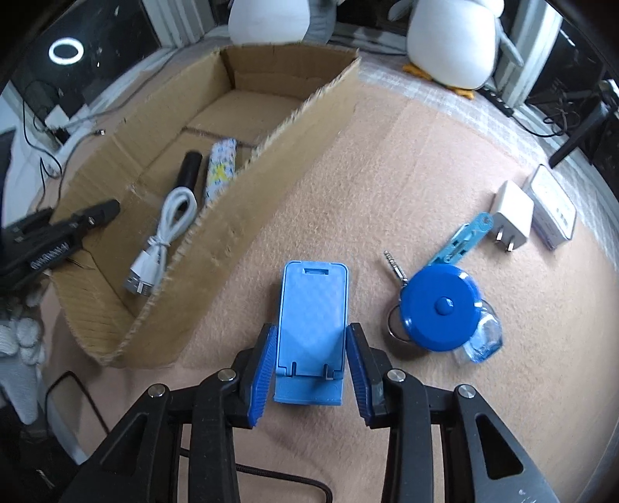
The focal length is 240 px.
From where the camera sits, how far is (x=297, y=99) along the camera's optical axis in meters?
0.192

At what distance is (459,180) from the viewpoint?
162 millimetres

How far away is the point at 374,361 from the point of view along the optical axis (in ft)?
0.286

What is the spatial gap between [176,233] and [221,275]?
0.162ft

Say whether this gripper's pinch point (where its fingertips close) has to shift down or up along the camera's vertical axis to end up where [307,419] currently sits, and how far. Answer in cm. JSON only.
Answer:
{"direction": "down", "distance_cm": 5.2}

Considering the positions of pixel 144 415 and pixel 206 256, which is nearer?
pixel 144 415

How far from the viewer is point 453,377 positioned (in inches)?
4.75

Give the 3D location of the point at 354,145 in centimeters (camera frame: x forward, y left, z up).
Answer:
(17.6, -3.6, 10.1)

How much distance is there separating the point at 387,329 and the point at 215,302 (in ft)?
0.353

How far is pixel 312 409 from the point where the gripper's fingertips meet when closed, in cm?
4.6

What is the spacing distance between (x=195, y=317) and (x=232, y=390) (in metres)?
0.067

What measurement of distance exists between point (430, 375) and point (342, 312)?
0.233ft

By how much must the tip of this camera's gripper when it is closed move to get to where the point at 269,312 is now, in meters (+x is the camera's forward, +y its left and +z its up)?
(0.011, 0.026, 0.010)

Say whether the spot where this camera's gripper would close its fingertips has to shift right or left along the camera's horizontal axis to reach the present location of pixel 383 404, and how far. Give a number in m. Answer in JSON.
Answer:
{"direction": "right", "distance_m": 0.023}

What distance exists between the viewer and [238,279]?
0.483 feet

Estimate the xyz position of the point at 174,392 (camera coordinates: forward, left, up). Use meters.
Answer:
(0.069, 0.050, -0.046)

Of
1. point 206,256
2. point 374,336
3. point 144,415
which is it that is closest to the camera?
point 144,415

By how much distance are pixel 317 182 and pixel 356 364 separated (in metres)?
0.127

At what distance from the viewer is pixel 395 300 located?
138 mm

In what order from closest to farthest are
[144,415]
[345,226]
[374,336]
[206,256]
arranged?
[144,415] → [206,256] → [374,336] → [345,226]

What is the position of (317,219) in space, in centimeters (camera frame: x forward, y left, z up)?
(15.7, -0.5, 3.2)

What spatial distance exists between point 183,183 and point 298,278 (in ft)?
0.380

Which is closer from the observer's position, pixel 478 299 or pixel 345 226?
pixel 478 299

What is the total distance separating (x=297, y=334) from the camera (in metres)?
0.119

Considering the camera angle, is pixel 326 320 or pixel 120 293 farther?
pixel 120 293

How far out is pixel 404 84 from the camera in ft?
0.695

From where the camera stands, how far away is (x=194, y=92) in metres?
0.177
